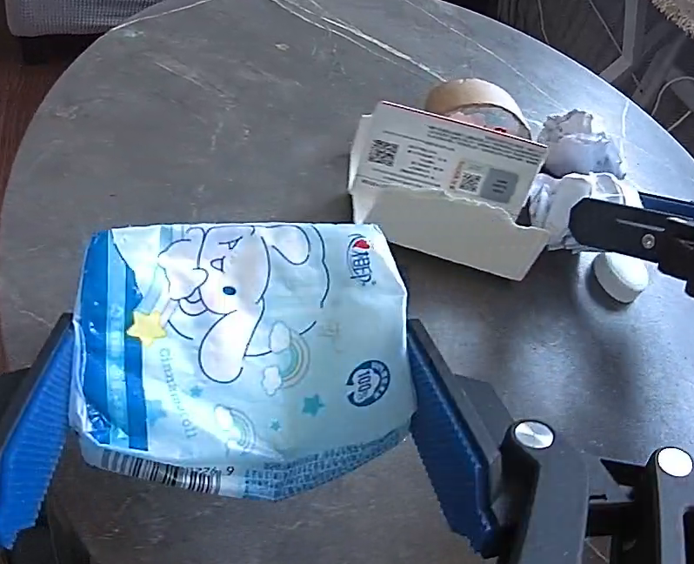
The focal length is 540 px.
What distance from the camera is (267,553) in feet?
0.429

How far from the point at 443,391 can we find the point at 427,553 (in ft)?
0.248

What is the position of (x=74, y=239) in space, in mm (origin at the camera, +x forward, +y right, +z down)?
(164, -92, -12)

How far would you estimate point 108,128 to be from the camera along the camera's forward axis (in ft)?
0.656

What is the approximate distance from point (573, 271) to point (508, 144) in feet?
0.252

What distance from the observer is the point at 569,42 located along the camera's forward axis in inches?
56.16

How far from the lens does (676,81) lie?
1.006 m

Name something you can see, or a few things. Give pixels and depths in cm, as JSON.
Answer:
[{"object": "tissue pack", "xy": [244, 351], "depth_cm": 11.5}]

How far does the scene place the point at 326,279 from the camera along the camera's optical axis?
0.125m

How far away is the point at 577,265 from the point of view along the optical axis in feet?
0.802

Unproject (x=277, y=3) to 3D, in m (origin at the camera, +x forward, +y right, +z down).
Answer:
(0.313, -0.041, -0.181)

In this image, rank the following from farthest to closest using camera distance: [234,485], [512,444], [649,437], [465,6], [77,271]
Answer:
1. [465,6]
2. [649,437]
3. [77,271]
4. [234,485]
5. [512,444]

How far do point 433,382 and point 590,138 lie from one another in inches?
7.35

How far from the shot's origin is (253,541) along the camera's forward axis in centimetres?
13.1

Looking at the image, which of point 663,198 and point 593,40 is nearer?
point 663,198

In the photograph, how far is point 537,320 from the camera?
0.214 m

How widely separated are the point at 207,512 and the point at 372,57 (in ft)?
0.875

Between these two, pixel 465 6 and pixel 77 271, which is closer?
pixel 77 271
